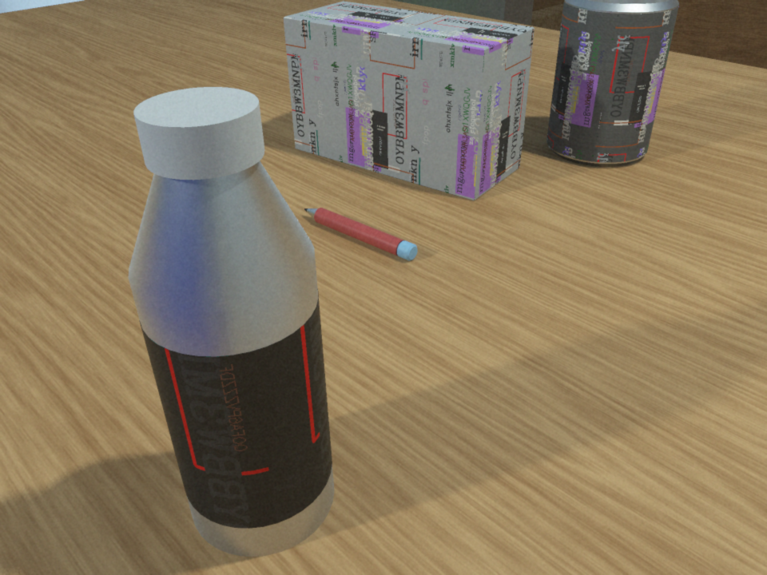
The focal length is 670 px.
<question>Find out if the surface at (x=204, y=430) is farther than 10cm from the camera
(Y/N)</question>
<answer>Y</answer>
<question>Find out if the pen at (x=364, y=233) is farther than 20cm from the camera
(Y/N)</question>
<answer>Y</answer>
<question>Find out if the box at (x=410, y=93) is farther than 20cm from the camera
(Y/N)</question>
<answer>Y</answer>
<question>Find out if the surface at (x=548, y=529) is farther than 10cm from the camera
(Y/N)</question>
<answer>Y</answer>
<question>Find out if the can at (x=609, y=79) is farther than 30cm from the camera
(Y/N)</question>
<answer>Y</answer>
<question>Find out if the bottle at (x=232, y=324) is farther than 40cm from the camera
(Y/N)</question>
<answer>N</answer>
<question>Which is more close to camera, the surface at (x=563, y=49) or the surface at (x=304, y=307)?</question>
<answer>surface at (x=304, y=307)</answer>
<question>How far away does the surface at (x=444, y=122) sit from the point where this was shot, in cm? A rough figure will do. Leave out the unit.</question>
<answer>43</answer>
